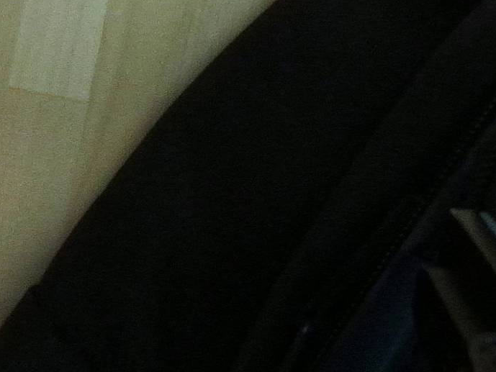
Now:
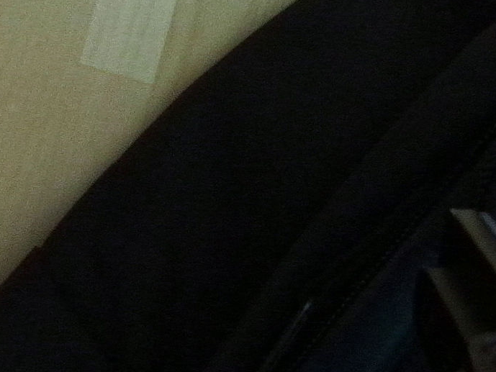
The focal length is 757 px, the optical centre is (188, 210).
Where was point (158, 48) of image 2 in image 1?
[90, 64]
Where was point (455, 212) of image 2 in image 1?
on the gripper
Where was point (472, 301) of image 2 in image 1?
on the gripper
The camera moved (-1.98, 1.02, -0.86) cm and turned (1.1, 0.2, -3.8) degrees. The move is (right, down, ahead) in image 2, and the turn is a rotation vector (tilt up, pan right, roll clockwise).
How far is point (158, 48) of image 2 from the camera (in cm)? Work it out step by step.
In image 1: (90, 64)
Lens distortion: small
Without the rotation = (90, 64) rotated by (-1.1, -0.2, 3.8) degrees = (97, 73)
Shift in x = 97 - 158 = -61 px
Pixels from centre = 97 - 188 = -91 px
Depth = (focal length * move right - pixels from centre * move ahead) / shift = (757 * (-1.98) - (-91) * (-0.86)) / (-61) = (-1498.86 - 78.26) / (-61) = -1577.12 / (-61) = 25.9 cm
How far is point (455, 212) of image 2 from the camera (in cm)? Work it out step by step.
In image 1: it moves with the camera, so can't triangulate
Depth ~ 15.2 cm
